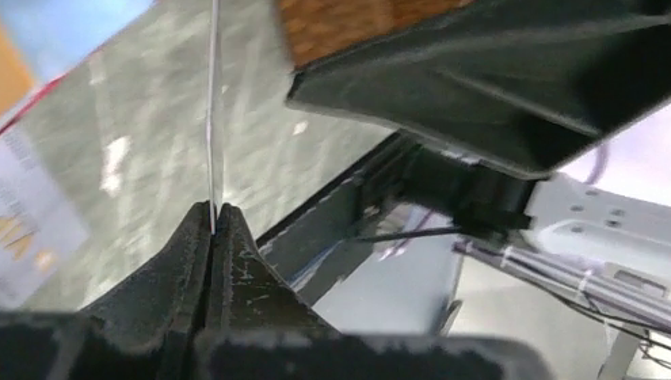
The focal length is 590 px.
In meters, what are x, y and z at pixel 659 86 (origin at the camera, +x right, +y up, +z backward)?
(0.073, 0.024, -0.145)

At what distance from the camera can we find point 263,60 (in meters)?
0.374

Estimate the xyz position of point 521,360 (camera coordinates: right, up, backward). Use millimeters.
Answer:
(10, -10, -36)

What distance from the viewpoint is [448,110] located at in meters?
0.163

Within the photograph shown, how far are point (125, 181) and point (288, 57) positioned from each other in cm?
14.7

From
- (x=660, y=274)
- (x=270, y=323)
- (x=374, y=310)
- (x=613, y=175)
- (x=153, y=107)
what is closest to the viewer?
(x=270, y=323)

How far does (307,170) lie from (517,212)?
0.205 m

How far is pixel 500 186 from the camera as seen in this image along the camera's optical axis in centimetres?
57.8

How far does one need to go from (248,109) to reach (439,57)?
0.253 metres

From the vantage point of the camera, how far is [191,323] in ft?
0.252

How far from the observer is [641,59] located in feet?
0.484

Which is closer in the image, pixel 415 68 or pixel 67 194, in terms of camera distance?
pixel 415 68

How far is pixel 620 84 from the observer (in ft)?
0.501

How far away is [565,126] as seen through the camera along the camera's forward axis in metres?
0.170

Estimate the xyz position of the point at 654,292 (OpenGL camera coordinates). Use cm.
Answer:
(43.4, -13.9, -89.5)

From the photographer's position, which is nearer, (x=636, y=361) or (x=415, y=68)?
(x=415, y=68)

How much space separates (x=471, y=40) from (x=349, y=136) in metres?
0.388

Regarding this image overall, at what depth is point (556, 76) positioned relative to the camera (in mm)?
156

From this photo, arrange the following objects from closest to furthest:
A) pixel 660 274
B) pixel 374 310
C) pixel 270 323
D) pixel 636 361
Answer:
1. pixel 270 323
2. pixel 660 274
3. pixel 374 310
4. pixel 636 361

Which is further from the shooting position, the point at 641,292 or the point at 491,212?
the point at 641,292

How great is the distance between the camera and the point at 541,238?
546mm

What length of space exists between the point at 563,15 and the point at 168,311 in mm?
101

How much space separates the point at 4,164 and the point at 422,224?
50.1 cm
